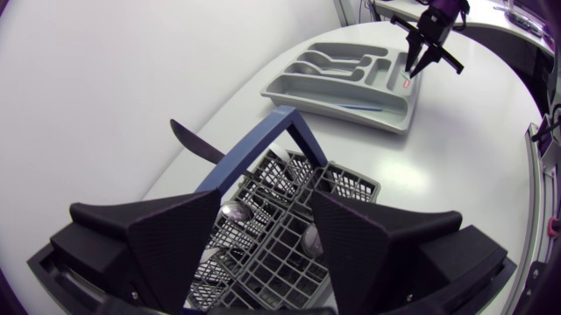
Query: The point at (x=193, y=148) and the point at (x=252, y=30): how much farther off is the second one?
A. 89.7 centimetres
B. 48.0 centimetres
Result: B. 48.0 centimetres
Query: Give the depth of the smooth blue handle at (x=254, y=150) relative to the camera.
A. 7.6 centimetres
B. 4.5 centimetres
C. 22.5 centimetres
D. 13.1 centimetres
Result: D. 13.1 centimetres
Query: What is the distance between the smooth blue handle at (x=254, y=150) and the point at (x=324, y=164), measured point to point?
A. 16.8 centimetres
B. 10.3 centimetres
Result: B. 10.3 centimetres
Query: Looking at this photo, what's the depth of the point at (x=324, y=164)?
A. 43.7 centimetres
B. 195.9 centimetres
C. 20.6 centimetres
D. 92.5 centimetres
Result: C. 20.6 centimetres
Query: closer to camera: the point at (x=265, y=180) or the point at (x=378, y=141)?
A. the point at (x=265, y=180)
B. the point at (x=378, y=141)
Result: A. the point at (x=265, y=180)
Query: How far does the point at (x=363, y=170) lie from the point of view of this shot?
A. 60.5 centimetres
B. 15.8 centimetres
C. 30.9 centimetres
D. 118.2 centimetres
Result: C. 30.9 centimetres
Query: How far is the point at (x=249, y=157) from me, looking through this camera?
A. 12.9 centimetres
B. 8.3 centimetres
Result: A. 12.9 centimetres
